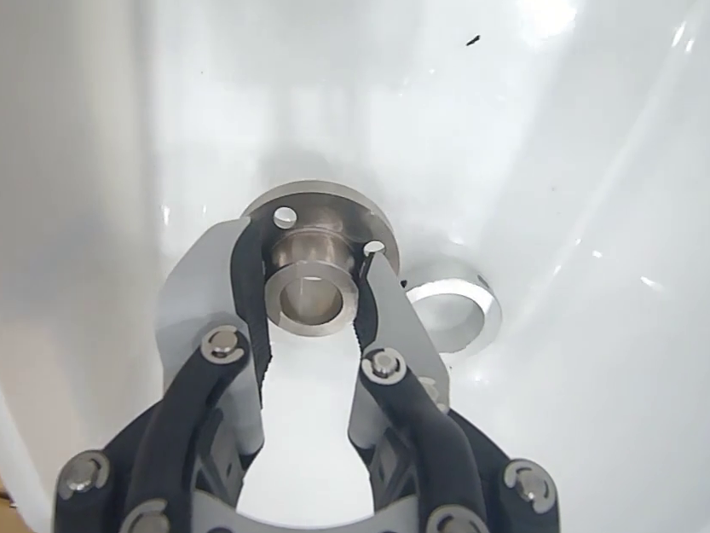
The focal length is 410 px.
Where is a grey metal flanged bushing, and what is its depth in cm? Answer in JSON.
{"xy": [318, 229], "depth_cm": 12.8}
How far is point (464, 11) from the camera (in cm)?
12.4
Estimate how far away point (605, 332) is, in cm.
19.1
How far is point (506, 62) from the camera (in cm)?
13.1
